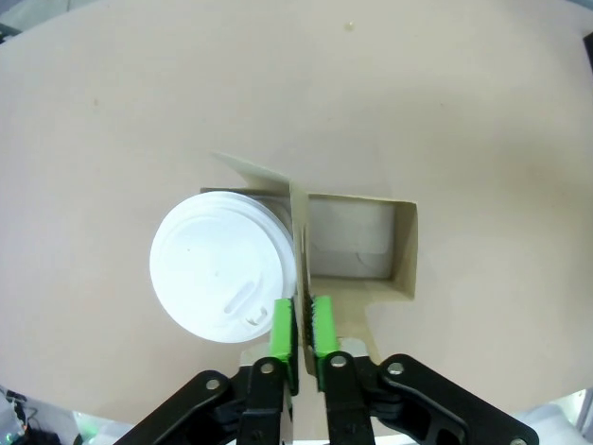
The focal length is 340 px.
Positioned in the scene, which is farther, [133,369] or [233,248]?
[133,369]

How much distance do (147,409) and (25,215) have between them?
316 mm

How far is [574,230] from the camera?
0.348m

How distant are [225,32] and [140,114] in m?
0.140

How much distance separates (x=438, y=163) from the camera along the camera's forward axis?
353 mm

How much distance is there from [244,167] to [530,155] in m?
0.344

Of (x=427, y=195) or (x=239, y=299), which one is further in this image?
(x=427, y=195)

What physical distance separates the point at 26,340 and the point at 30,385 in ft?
0.275

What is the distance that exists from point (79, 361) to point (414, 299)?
442 millimetres

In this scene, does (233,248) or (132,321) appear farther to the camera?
(132,321)

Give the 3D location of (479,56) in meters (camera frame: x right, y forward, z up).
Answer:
(0.225, 0.346, 0.206)

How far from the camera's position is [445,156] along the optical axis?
352 mm

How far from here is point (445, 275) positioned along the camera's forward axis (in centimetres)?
35.7

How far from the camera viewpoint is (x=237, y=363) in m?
0.369

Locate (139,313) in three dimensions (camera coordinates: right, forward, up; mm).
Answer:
(-188, 371, -108)

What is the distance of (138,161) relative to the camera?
365 mm

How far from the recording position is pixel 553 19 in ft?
1.109

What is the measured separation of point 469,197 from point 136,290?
399 millimetres

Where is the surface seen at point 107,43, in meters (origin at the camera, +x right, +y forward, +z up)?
(-0.250, 0.361, 0.237)

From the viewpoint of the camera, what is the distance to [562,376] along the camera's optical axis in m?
0.355

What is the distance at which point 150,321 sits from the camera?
371 mm
